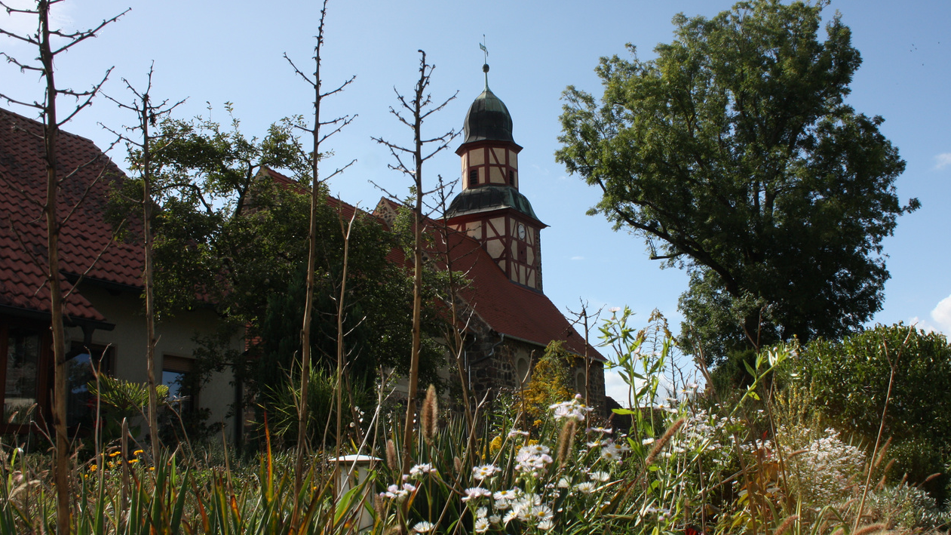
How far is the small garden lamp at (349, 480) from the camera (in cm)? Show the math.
Opposite edges: (366, 454), (358, 529)
True span ~ 26.6 cm
Span in the image = sqrt((366 - 358)**2 + (529 - 454)**2) = 75 px
Focal length ~ 840 px
Distance from the camera = focal length * true span / span in the image = 840 * 26.6 / 75 = 297.9 cm
